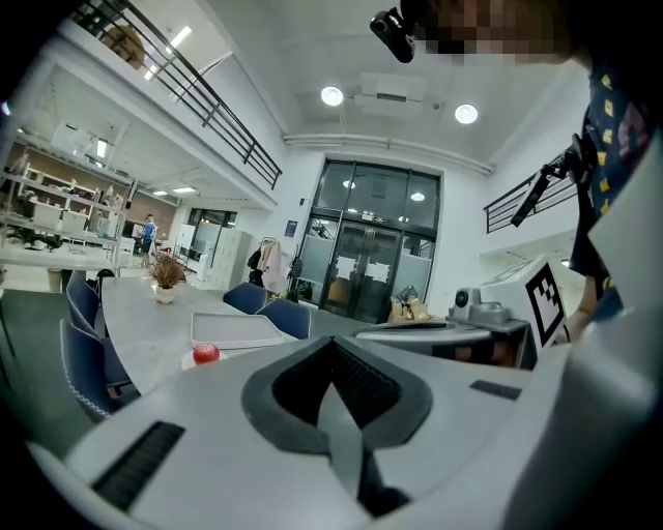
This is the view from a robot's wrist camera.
Is an apple visible? (Y/N) -> Y
The point at (304, 252) is how far from the camera? In feet, please. Number only. -> 14.0
How far is the point at (189, 227) from where the picture was taken? In feet, please. Number only. -> 14.4
